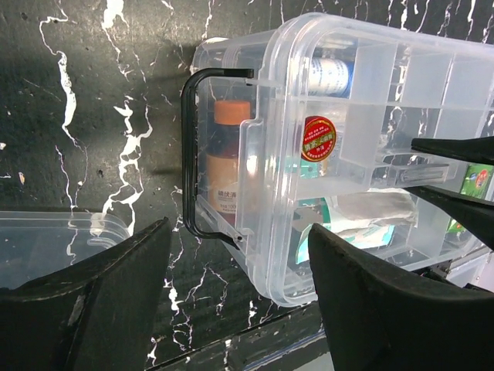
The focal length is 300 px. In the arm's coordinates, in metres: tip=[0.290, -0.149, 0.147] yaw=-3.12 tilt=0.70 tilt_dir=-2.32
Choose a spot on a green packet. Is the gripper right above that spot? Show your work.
Green packet: pixel (477, 177)
Where the gripper would land: (195, 188)
Offset right in the picture ≈ 0.195 m
Offset up in the picture ≈ -0.004 m
Picture right, in the arm's axes = (cos(yaw), sin(yaw)) = (cos(-3.12), sin(-3.12)) = (-1.000, -0.022)
Picture up, in the arm's axes = (-sin(yaw), cos(yaw)) = (0.022, -1.000)
Move = offset right × picture right + offset up × picture up = 0.195 × (-1.000, -0.022) + (-0.004) × (0.022, -1.000) = (-0.195, 0.000) m
New position = tip + move = (0.290, -0.149) + (-0.195, 0.000) = (0.095, -0.149) m
Distance to move = √((-0.195)² + 0.000²) = 0.195 m
Lined up (within 0.02 m)? 0.195 ≥ 0.02, so no
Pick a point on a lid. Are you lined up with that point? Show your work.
Lid: pixel (230, 112)
Where the gripper would land: (195, 188)
Offset right in the picture ≈ 0.045 m
Offset up in the picture ≈ 0.040 m
Picture right, in the arm's axes = (cos(yaw), sin(yaw)) = (cos(-3.12), sin(-3.12)) = (-1.000, -0.022)
Picture up, in the arm's axes = (-sin(yaw), cos(yaw)) = (0.022, -1.000)
Move = offset right × picture right + offset up × picture up = 0.045 × (-1.000, -0.022) + 0.040 × (0.022, -1.000) = (-0.044, -0.041) m
New position = tip + move = (0.290, -0.149) + (-0.044, -0.041) = (0.246, -0.190) m
Distance to move = √((-0.044)² + (-0.041)²) = 0.060 m
Lined up (within 0.02 m)? 0.060 ≥ 0.02, so no
